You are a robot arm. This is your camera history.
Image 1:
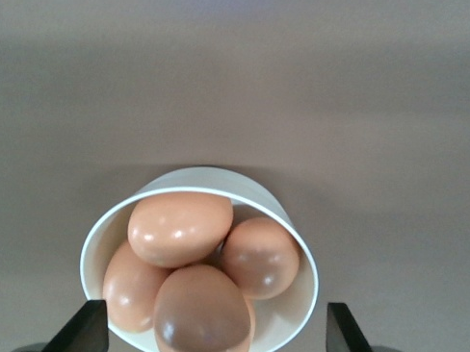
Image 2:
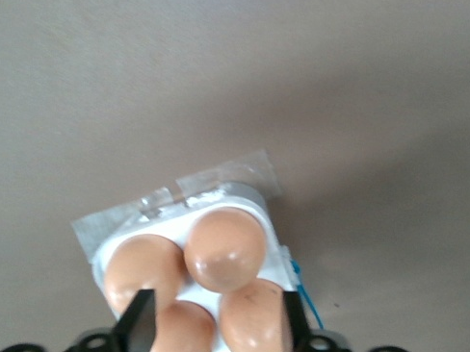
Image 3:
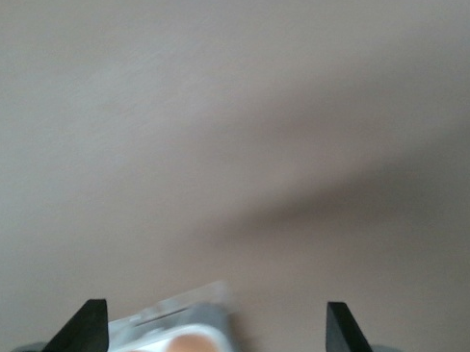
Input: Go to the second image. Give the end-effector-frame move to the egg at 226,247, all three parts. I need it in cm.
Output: 0.2 cm right / 2.1 cm up / 2.2 cm forward
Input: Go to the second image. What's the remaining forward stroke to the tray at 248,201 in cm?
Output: 3.9 cm
